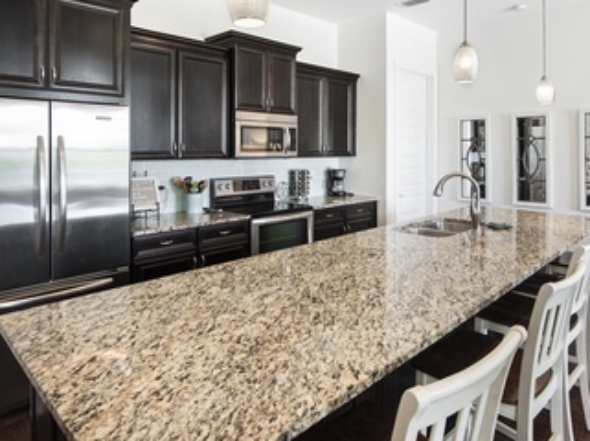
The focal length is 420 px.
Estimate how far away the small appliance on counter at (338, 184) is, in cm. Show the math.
Edges: (337, 167), (337, 197)
True size ≈ 34.7 cm
Apparent size = 197 - 167 = 30 px
Depth = focal length · true size / apparent size = 420 · 34.7 / 30 = 485.8 cm
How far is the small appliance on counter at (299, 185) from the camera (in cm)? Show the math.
Edges: (299, 168), (299, 201)
True size ≈ 36.3 cm
Apparent size = 201 - 168 = 33 px
Depth = focal length · true size / apparent size = 420 · 36.3 / 33 = 462.0 cm
